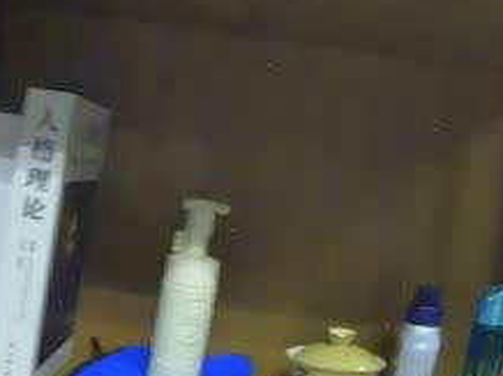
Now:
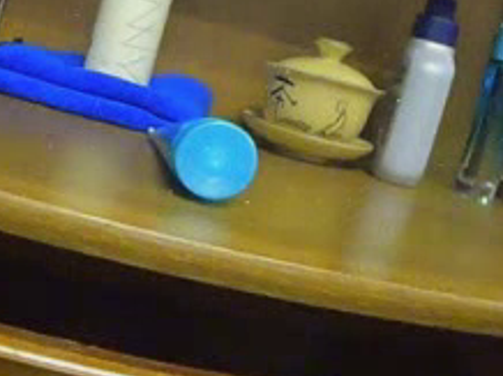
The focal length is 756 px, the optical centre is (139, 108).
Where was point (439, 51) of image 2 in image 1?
[426, 333]
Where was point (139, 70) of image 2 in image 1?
out of view
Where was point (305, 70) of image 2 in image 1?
[319, 361]
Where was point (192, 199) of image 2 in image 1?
out of view
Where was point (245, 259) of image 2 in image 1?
out of view
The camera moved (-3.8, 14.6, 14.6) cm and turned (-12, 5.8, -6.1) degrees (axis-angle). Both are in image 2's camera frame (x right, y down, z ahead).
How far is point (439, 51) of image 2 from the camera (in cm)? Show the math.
In image 1: (426, 333)
Lens distortion: too large to triangulate
Depth by eye: about 45.6 cm
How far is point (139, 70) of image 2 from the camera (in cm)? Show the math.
In image 1: out of view, so can't triangulate
Depth by eye: about 47.1 cm
